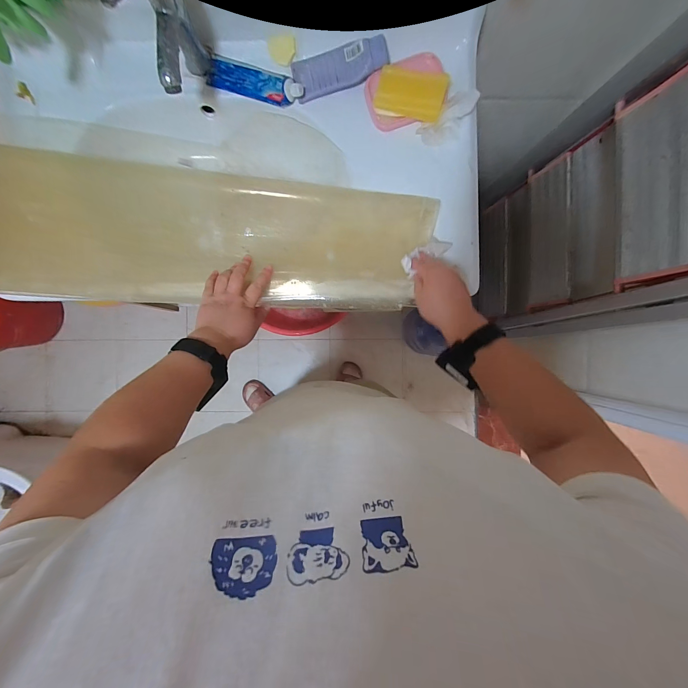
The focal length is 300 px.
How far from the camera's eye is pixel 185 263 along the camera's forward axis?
1.661 feet

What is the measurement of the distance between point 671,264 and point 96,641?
0.720 meters

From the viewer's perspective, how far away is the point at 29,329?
106.2 centimetres

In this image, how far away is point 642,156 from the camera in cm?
47.6

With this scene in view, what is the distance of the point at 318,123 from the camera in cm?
54.1

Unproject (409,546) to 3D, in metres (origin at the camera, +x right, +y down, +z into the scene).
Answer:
(0.035, 0.110, 0.164)

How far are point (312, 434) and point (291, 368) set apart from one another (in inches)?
41.11

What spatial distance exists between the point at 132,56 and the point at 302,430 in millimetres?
707

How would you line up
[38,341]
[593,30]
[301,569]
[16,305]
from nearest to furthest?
[301,569] < [593,30] < [16,305] < [38,341]

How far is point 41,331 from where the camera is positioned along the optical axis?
3.749 ft

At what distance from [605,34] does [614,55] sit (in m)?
0.038

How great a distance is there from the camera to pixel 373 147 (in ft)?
1.760

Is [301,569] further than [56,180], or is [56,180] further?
[56,180]

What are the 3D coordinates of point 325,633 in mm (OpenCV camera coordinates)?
(-8, 127, 133)

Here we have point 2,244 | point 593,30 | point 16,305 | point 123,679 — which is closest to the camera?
point 123,679

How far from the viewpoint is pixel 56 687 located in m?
0.114

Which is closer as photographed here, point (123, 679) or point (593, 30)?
point (123, 679)

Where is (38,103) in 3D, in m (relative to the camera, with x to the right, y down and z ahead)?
(-0.521, -0.410, 0.513)

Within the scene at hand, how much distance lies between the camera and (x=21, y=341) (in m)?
1.091

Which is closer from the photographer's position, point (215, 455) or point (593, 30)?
point (215, 455)

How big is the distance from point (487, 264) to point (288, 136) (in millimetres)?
729

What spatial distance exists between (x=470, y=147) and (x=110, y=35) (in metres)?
0.621

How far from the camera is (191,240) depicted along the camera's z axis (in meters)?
0.497
